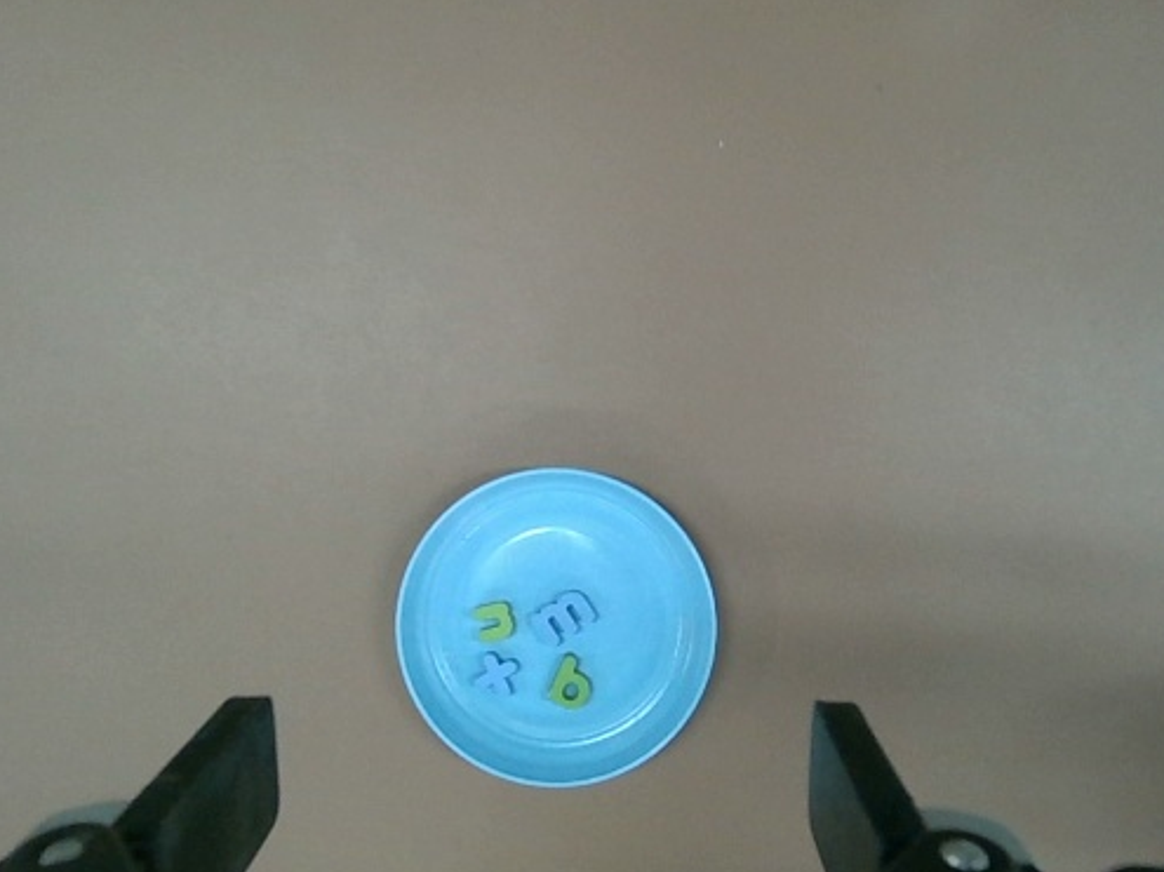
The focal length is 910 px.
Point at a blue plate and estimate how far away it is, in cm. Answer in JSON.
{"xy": [447, 685], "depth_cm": 58.4}
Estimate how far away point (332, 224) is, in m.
0.596
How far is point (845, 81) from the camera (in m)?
0.597
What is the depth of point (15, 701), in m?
0.592
